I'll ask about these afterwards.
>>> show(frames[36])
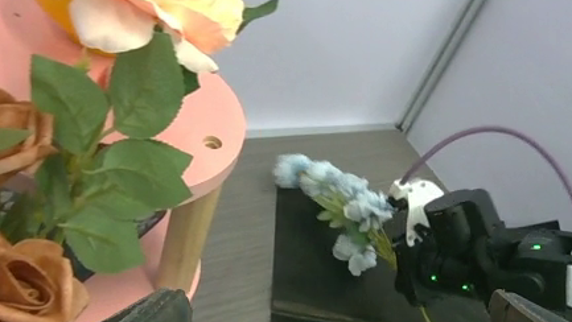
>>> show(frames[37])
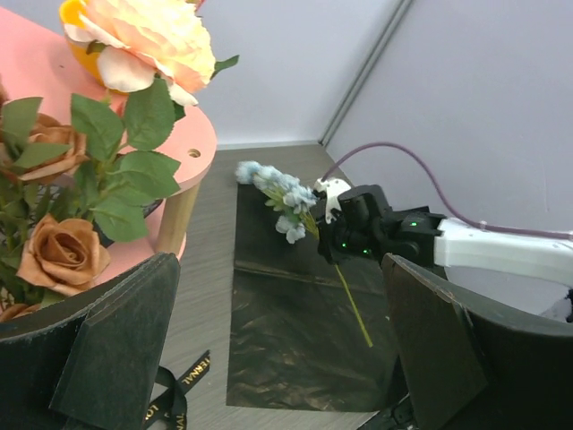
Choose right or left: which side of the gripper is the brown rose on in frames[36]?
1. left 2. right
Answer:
1
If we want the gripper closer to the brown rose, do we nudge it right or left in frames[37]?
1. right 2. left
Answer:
2
